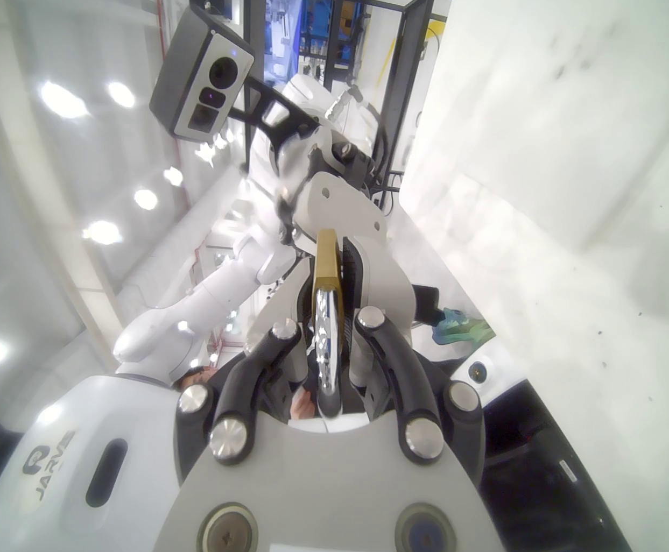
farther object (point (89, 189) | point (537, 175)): point (89, 189)
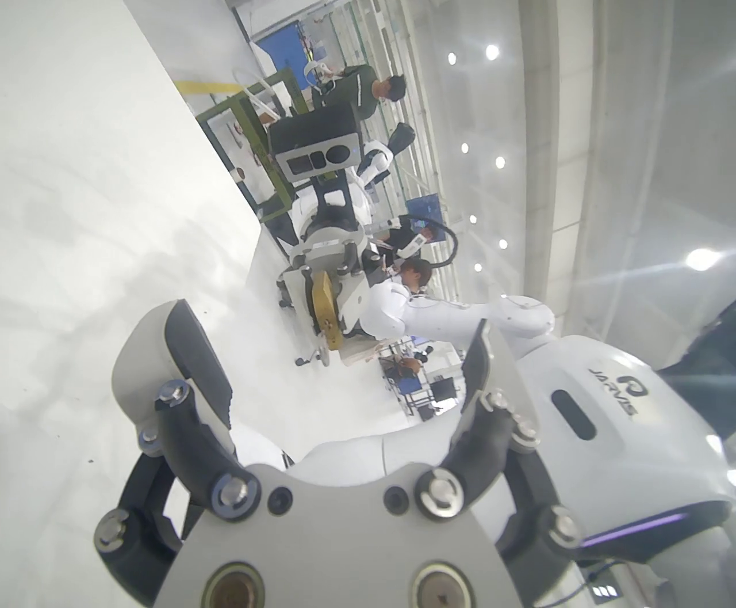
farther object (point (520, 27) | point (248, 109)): point (520, 27)
